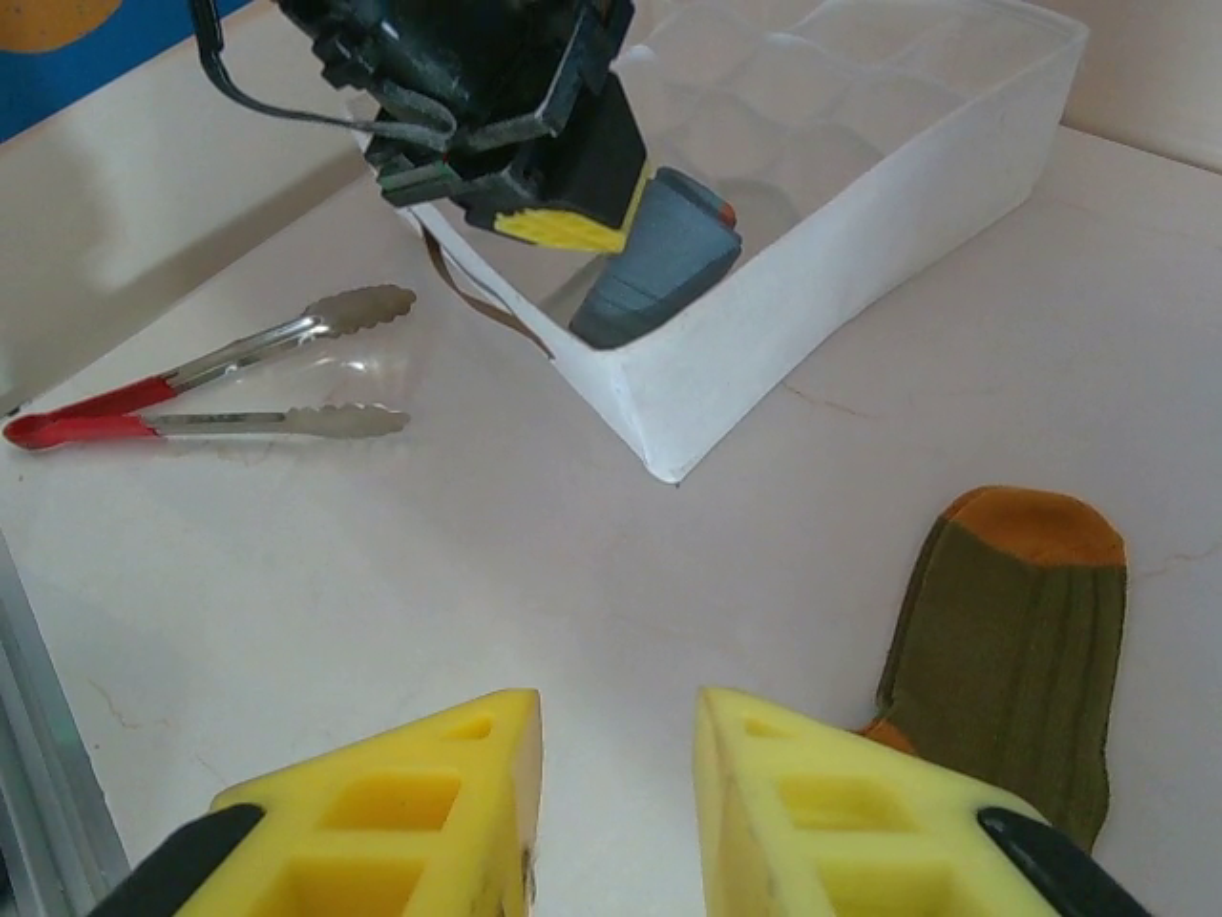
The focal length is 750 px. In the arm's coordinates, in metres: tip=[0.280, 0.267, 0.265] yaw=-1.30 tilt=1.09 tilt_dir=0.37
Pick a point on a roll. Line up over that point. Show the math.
Roll: at (657, 266)
Spot straight below the gripper: (726, 903)
Gap right in the picture ~ -0.006 m
Gap up in the picture ~ 0.241 m
Picture right, in the arm's axes = (cos(yaw), sin(yaw)) = (cos(-1.30), sin(-1.30)) = (0.267, -0.964)
Picture up, in the arm's axes = (-sin(yaw), cos(yaw)) = (0.964, 0.267)
Move = gap right * picture right + gap up * picture up = -0.006 * (0.267, -0.964) + 0.241 * (0.964, 0.267) = (0.231, 0.070) m
New position = tip + move = (0.280, 0.267) + (0.231, 0.070) = (0.511, 0.337) m
Distance to move = sqrt(0.231**2 + 0.070**2) = 0.241 m
Lined up before moving (within 0.02 m)? 0.241 >= 0.02, so no
